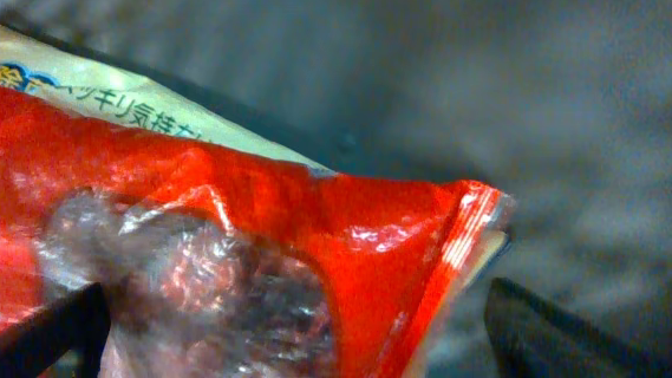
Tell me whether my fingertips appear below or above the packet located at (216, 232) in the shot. below
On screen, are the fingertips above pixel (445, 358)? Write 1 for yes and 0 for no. 1
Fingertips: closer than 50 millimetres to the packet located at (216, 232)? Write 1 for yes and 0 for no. 1
